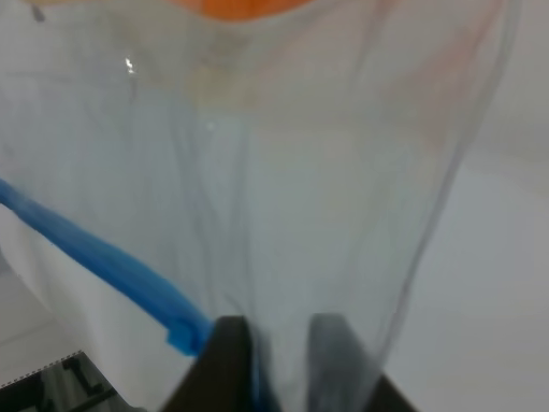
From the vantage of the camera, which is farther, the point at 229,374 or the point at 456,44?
the point at 456,44

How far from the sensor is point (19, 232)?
0.65 metres

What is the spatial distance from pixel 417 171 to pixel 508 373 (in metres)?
0.06

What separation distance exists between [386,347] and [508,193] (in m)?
0.09

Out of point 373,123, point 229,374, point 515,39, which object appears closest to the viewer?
point 229,374

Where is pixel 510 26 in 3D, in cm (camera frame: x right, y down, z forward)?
(5.6, -4.3, 15.7)

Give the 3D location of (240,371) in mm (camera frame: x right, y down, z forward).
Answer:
(-5, 24, 95)

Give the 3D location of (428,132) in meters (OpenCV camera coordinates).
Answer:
(0.044, -0.021, 0.189)

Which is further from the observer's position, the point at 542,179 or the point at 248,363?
the point at 542,179

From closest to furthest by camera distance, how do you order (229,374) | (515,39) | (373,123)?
(229,374) → (515,39) → (373,123)

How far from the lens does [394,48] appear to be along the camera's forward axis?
189 millimetres

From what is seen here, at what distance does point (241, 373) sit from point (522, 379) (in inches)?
4.95

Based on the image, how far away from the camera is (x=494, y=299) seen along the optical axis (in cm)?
18.9

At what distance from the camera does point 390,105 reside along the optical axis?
0.647 feet

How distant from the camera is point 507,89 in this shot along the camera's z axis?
0.534 feet

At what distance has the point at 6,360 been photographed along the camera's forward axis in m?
1.47

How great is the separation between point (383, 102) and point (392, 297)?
0.220ft

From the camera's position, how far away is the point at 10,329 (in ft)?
4.74

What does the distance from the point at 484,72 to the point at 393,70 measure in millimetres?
31

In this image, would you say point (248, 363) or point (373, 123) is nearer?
point (248, 363)

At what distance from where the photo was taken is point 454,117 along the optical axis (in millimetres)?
180

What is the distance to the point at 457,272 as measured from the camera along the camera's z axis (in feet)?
0.64
